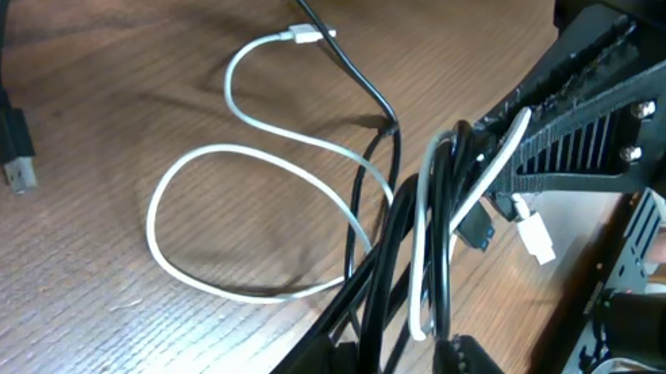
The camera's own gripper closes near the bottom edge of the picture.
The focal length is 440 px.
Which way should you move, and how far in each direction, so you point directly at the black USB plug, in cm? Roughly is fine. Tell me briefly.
Approximately 16 centimeters to the left and 3 centimeters up.

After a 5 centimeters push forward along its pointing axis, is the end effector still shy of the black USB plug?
yes

